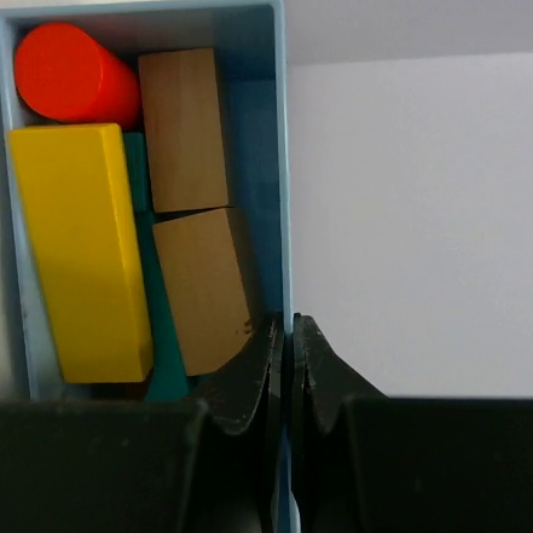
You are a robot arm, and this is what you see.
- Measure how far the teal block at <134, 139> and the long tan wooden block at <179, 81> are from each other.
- 2.1 centimetres
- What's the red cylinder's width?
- 3.1 centimetres
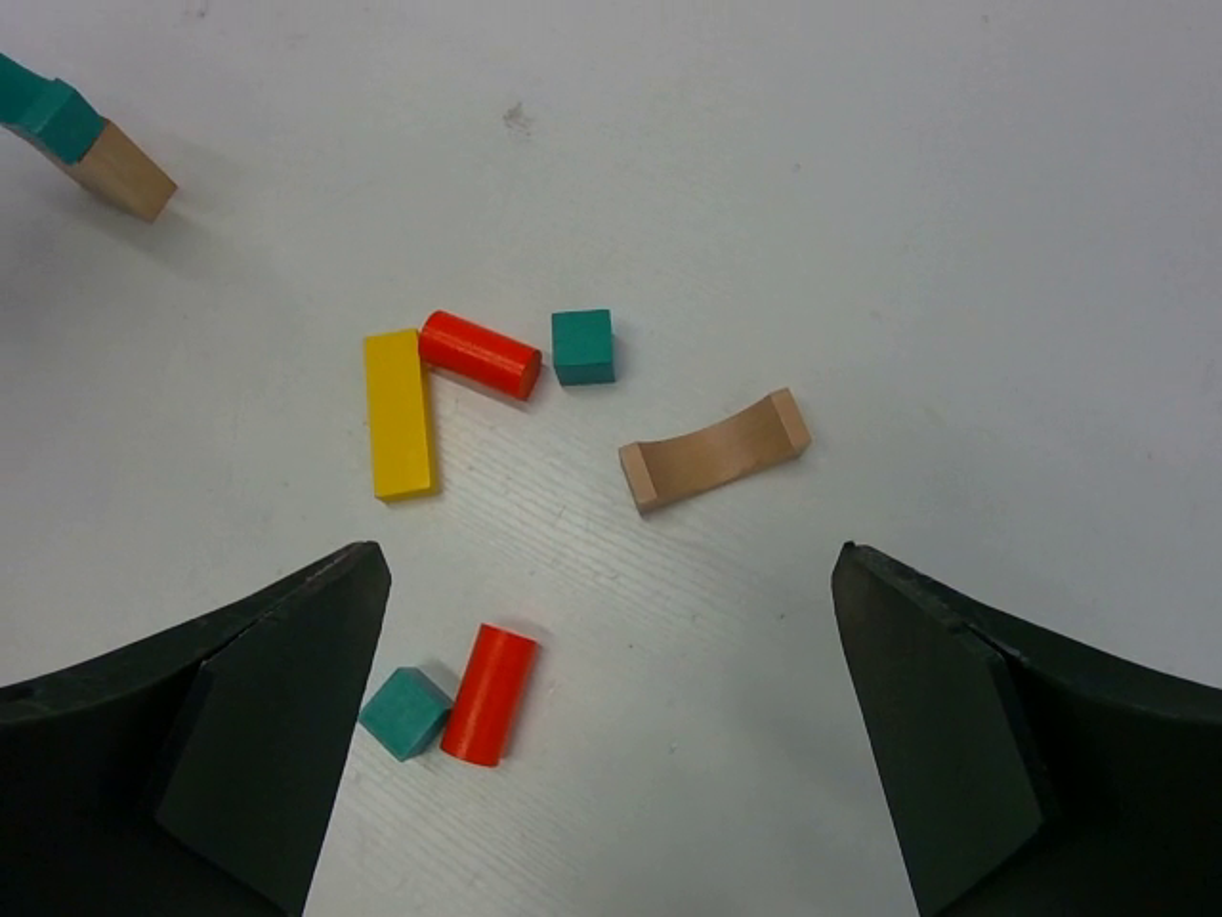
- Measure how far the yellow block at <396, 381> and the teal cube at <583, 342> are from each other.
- 8.5 centimetres
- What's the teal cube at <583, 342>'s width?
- 2.6 centimetres
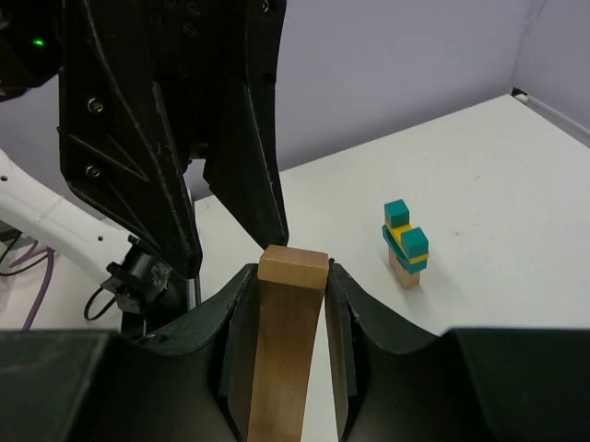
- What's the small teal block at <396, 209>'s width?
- 3.0 centimetres
